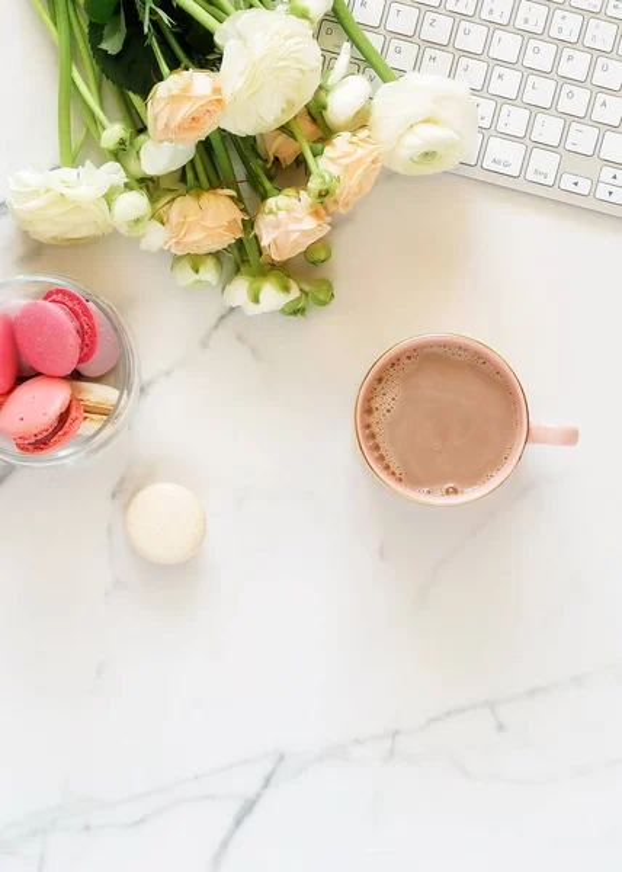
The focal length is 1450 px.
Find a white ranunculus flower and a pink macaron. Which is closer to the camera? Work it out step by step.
White ranunculus flower: at (266, 70), depth: about 65.1 cm
Pink macaron: at (79, 317), depth: about 72.4 cm
Depths: 65.1 < 72.4
Closer to the camera: white ranunculus flower
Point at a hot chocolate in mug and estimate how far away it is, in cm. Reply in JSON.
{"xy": [445, 419], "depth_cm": 75.2}
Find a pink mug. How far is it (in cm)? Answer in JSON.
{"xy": [518, 409], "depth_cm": 73.8}
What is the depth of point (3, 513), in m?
0.774
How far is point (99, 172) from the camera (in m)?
0.702
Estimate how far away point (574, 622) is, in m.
0.778
